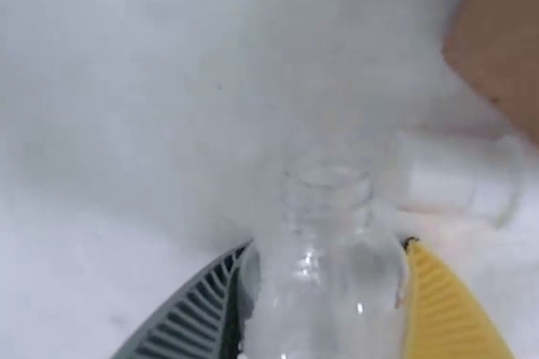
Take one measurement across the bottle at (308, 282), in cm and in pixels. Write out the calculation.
Real size ≈ 5.0 cm
Edges: (239, 282), (406, 282)
Apparent size = 406 − 239 = 167 px
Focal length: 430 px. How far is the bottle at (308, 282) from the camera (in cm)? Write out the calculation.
Distance = focal length × real size / apparent size = 430 × 5.0 / 167 = 12.9 cm
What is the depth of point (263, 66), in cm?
9.9
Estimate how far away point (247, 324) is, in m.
0.12
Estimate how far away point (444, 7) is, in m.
0.09
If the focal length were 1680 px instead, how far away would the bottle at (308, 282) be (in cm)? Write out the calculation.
Distance = focal length × real size / apparent size = 1680 × 5.0 / 167 = 50.3 cm
